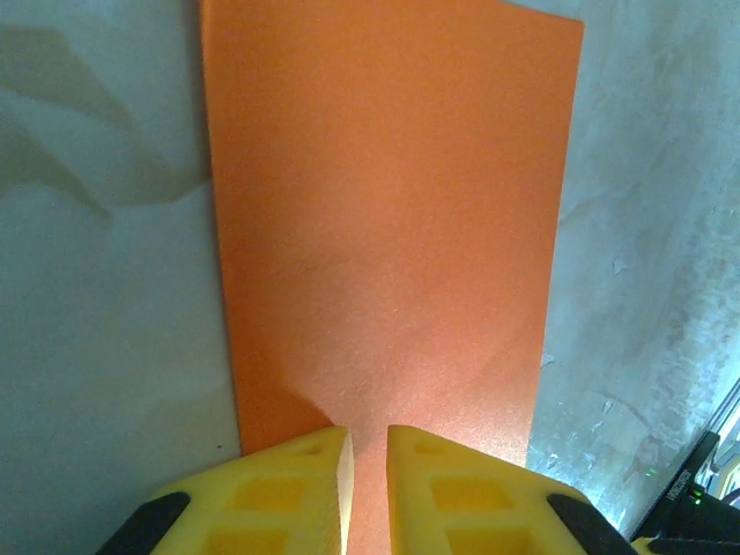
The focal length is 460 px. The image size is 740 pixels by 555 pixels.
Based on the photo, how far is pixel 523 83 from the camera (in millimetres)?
100

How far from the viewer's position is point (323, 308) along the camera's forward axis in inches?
3.15

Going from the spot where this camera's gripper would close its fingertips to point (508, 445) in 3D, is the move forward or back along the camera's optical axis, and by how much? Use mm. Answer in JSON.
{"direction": "forward", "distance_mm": 49}

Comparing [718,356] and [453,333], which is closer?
[453,333]

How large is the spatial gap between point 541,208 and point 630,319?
0.105m

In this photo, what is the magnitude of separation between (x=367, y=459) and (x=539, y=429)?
0.284 ft

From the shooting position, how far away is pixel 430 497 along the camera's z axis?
0.209 ft

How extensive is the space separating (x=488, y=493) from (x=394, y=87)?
6.8 cm

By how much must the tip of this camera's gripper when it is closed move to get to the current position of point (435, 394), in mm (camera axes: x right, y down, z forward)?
(17, -7, 16)

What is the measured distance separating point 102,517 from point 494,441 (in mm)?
106

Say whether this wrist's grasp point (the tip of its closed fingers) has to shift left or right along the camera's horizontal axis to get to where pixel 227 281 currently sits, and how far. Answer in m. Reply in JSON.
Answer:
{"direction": "left", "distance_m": 0.021}

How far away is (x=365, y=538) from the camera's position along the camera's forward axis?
0.344 feet

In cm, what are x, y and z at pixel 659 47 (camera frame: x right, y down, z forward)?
(9.4, -7.4, 14.2)

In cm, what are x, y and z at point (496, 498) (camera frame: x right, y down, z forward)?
(2.0, 3.3, 6.9)

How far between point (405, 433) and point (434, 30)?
7.3 cm

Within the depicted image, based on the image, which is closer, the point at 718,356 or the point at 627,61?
the point at 627,61

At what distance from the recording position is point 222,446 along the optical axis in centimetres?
7.4

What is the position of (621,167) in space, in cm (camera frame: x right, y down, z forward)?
(8.4, -3.7, 14.6)

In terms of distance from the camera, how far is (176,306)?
0.063 m

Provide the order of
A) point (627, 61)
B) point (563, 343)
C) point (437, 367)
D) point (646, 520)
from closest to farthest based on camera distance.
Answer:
point (437, 367) → point (627, 61) → point (563, 343) → point (646, 520)

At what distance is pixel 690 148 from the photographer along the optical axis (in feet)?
0.607

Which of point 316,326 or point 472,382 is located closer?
point 316,326

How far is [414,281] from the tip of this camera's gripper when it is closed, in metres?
0.036

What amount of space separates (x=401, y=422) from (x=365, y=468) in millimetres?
13

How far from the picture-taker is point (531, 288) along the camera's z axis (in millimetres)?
127

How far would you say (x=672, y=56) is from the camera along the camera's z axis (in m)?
0.150

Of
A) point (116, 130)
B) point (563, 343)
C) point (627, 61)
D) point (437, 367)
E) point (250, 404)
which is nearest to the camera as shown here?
point (116, 130)
